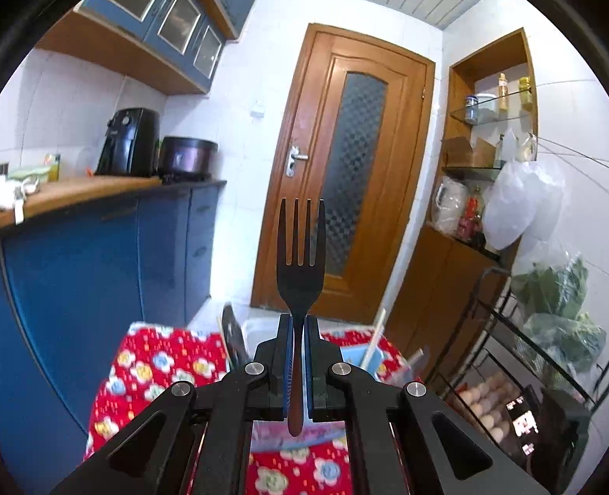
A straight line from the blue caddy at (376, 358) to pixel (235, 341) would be 7 inches long.
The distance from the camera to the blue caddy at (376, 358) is 11 inches.
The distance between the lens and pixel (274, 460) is 8 inches.
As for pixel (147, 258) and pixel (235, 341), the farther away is pixel (147, 258).
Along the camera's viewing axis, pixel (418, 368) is 9 inches out.
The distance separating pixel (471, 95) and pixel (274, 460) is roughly 70 inches.
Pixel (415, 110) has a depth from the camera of 48 inches.
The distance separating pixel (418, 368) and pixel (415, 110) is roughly 59 inches.
